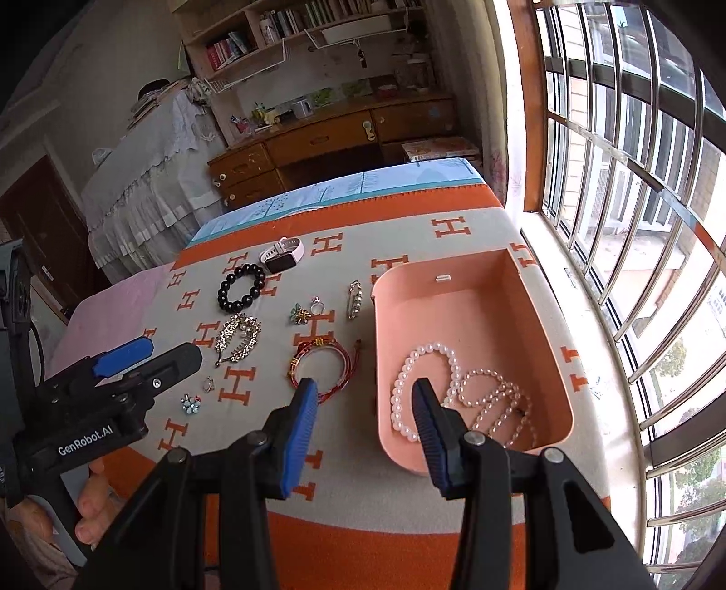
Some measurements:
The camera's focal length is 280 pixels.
(1) i need the depth for the pink box at (539,327)
(in centimetres)
Solution: 17.8
(2) What's the camera depth reading for the pearl pin at (355,300)? (in centimetres)
Solution: 29.7
(3) Estimate how far from the lens the rhinestone comb at (238,336) is. (in centimetres)
Solution: 31.7
(4) Report the depth value at point (489,153). (in centimetres)
Solution: 63.1
